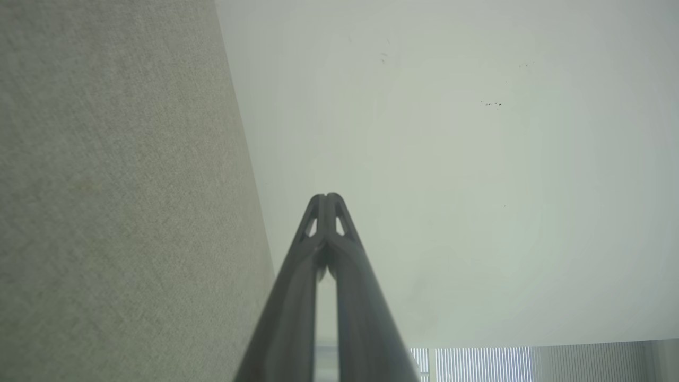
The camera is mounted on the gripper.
> Which has the larger depth value, point 73,363 or point 315,163?
point 315,163
> Is the camera closer to point 520,311 than to point 110,90?
No
> Find the depth of point 58,235. Measure in millimeters.
125
> Distance, point 520,311 to point 315,163 (millimeters)?
928
> What depth does the camera see point 397,74 at (millimeters)?
545
> what is distance of point 464,88 to the camera
Measure in millimeters.
562
